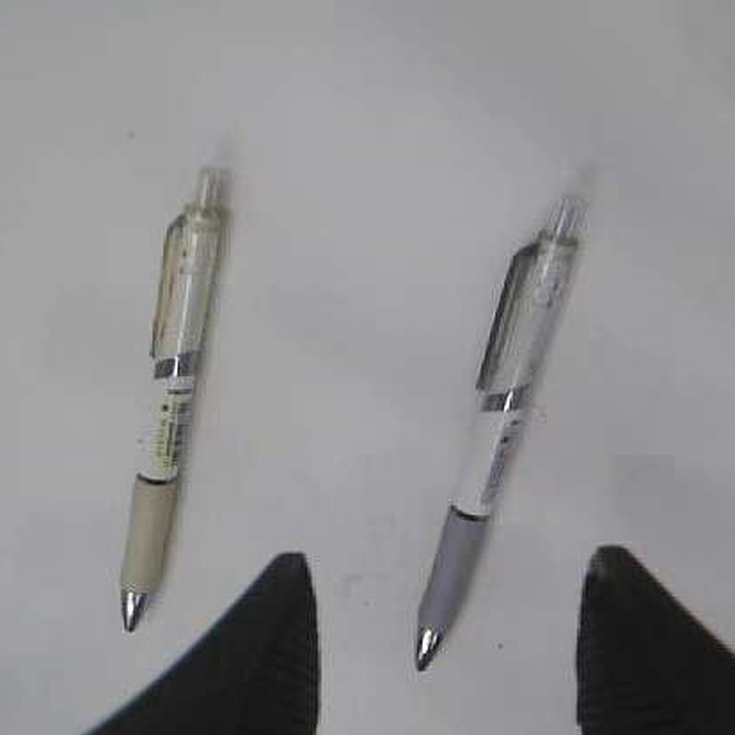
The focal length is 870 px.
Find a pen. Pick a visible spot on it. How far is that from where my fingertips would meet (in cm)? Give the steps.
Where the fingertips would meet: at (442, 574), depth ~ 12.1 cm
Pen: at (531, 288), depth ~ 23.5 cm
Ahead = object depth - fingertip depth = 23.5 - 12.1 = 11.4 cm
Right of the fingertips ~ 2.3 cm
Down from the fingertips ~ -5.3 cm
Total distance = sqrt(ahead**2 + right**2 + down**2) = sqrt(11.4**2 + 2.3**2 + (-5.3)**2) = 12.8 cm
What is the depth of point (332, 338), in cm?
25.7
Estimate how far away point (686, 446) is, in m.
0.245
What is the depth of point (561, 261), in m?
0.236
